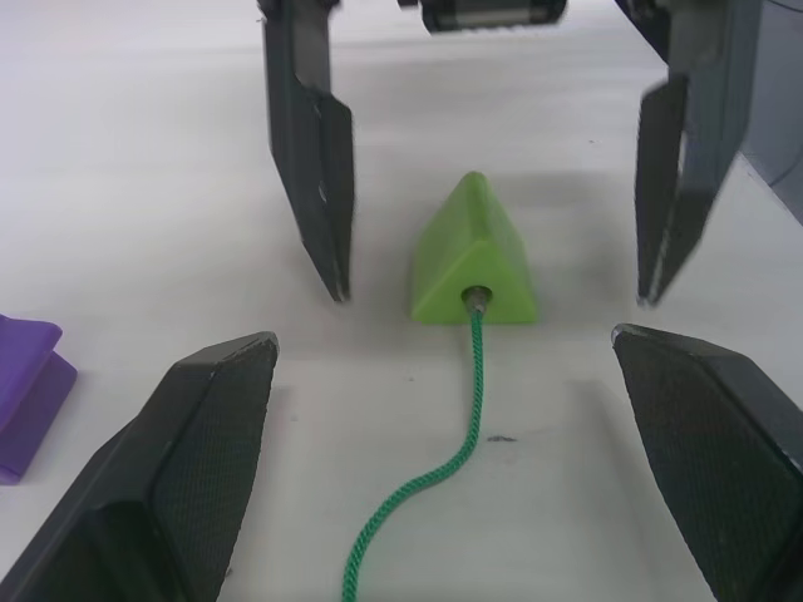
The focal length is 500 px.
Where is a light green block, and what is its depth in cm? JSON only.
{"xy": [469, 247], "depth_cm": 10.9}
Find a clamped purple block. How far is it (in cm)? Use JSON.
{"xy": [38, 379], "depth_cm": 10.7}
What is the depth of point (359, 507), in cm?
9.7
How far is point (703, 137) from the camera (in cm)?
10.0
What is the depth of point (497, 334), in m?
0.12
